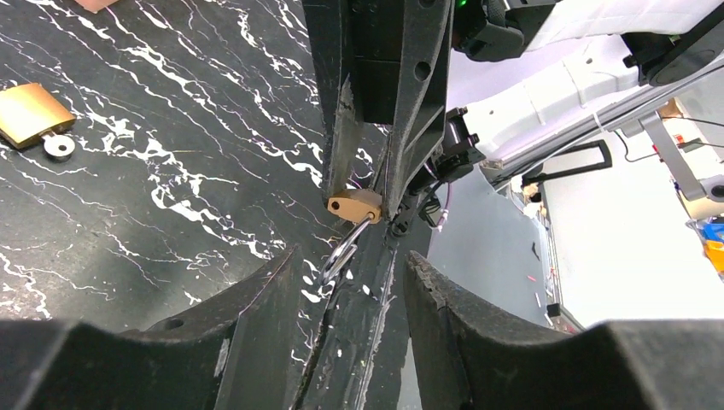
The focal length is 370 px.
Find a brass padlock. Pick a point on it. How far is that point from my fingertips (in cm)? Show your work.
Where the fingertips would meet: pixel (349, 252), depth ≈ 14.9 cm
Brass padlock: pixel (33, 115), depth ≈ 28.6 cm
Forward = object depth − fingertip depth = 28.6 − 14.9 = 13.7 cm
Right of the fingertips ≈ -25.0 cm
Down from the fingertips ≈ -9.1 cm
Straight-line distance = √(forward² + right² + down²) = √(13.7² + (-25.0)² + (-9.1)²) = 29.9 cm
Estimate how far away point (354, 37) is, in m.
0.21
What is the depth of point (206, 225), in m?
0.36
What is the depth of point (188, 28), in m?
0.45
